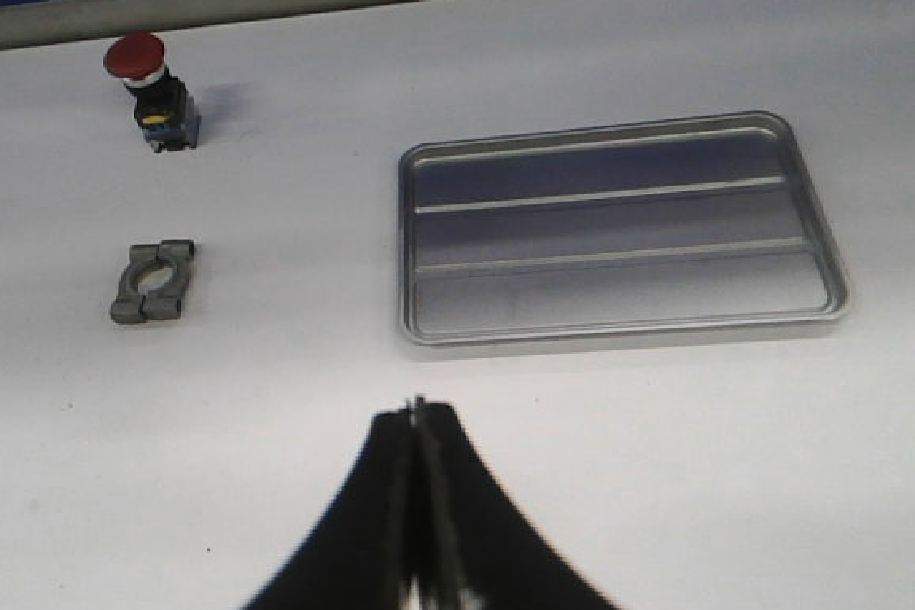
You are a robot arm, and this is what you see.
**Question:** Quick check: is the silver metal tray located at (x=683, y=223) left or right of the hand in the frame?
**Answer:** right

**Question:** Which sideways direction, as seen in the image, moves the gripper toward the grey metal clamp block located at (x=159, y=303)?
**Answer:** left

**Question:** After a forward step of 60 cm, would the gripper's fingertips sit short of the silver metal tray located at (x=683, y=223)?
**Answer:** no

**Question:** Is advancing the gripper 50 cm too little to take its fingertips up to the grey metal clamp block located at (x=159, y=303)?
**Answer:** no

